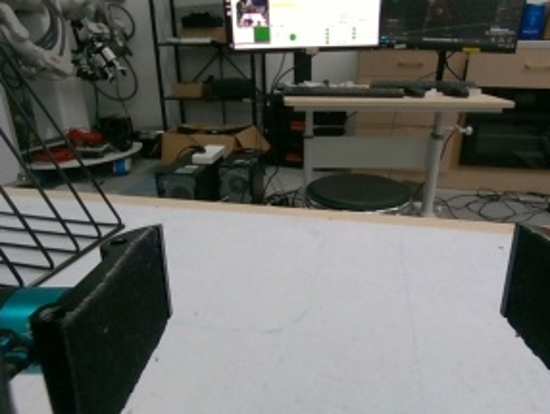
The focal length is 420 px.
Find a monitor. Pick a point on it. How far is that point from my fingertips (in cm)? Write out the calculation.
Where the fingertips would meet: pixel (325, 254), depth ≈ 11.2 cm
Monitor: pixel (472, 25), depth ≈ 163.4 cm
Forward = object depth - fingertip depth = 163.4 - 11.2 = 152.2 cm
Right of the fingertips ≈ 69.7 cm
Down from the fingertips ≈ -80.9 cm
Distance = sqrt(forward^2 + right^2 + down^2) = sqrt(152.2^2 + 69.7^2 + (-80.9)^2) = 185.9 cm
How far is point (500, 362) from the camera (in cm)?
24.9
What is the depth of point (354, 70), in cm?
279.2
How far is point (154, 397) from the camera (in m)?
0.223
